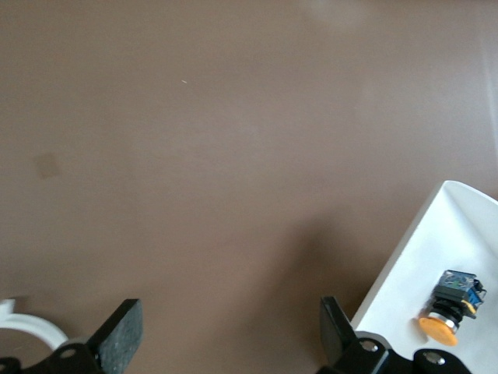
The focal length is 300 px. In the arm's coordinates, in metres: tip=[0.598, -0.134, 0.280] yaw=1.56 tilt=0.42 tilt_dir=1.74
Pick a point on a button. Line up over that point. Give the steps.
Button: at (451, 308)
Spot straight below the gripper: (162, 233)
Error right in the picture: about 0.271 m
Error up in the picture: about -0.073 m
Picture right, in the arm's axes = (cos(yaw), sin(yaw)) = (cos(1.56), sin(1.56)) = (0.011, 1.000)
Picture up, in the arm's axes = (-sin(yaw), cos(yaw)) = (-1.000, 0.011)
Move = error right * picture right + error up * picture up = 0.271 * (0.011, 1.000) + (-0.073) * (-1.000, 0.011) = (0.076, 0.270) m
Target = tip + move = (0.598, -0.134) + (0.076, 0.270) = (0.674, 0.136) m
Distance to move = sqrt(0.076^2 + 0.270^2) = 0.280 m
Lined up already (within 0.02 m)? 0.280 >= 0.02, so no
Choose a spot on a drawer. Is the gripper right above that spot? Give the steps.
Drawer: at (420, 266)
Spot straight below the gripper: (162, 233)
Error right in the picture: about 0.258 m
Error up in the picture: about -0.032 m
Picture right, in the arm's axes = (cos(yaw), sin(yaw)) = (cos(1.56), sin(1.56)) = (0.011, 1.000)
Picture up, in the arm's axes = (-sin(yaw), cos(yaw)) = (-1.000, 0.011)
Move = error right * picture right + error up * picture up = 0.258 * (0.011, 1.000) + (-0.032) * (-1.000, 0.011) = (0.035, 0.258) m
Target = tip + move = (0.598, -0.134) + (0.035, 0.258) = (0.633, 0.124) m
Distance to move = sqrt(0.035^2 + 0.258^2) = 0.260 m
Lined up (within 0.02 m)? 0.260 >= 0.02, so no
